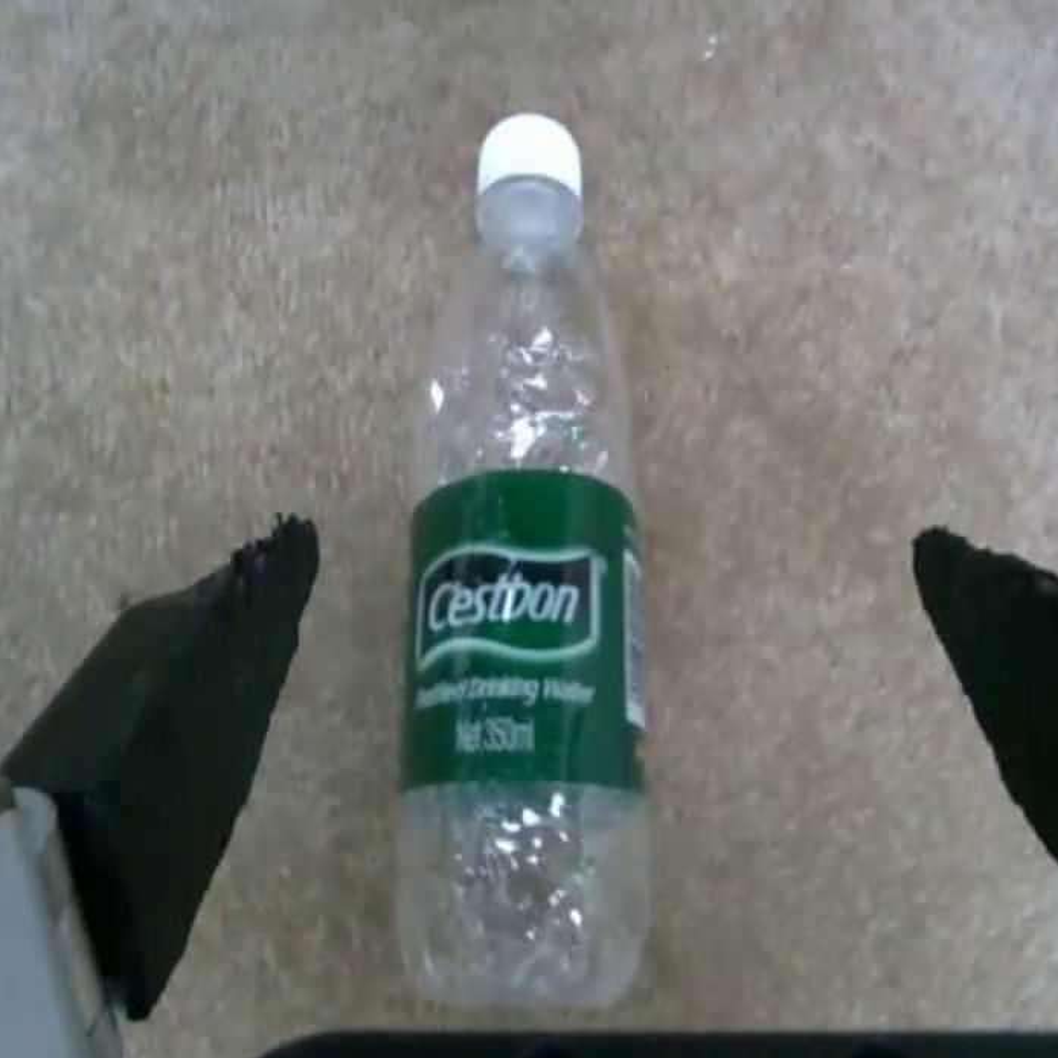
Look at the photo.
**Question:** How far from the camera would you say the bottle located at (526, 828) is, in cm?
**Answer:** It's about 16.0 cm away.

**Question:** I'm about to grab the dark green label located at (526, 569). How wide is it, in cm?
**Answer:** My estimate is 5.6 cm.

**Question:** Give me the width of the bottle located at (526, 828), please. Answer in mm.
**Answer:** About 57 mm.

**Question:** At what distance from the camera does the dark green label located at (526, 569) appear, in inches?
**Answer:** Close to 6.8 in.

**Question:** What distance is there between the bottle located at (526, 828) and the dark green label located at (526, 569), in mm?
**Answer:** The distance is about 43 mm.

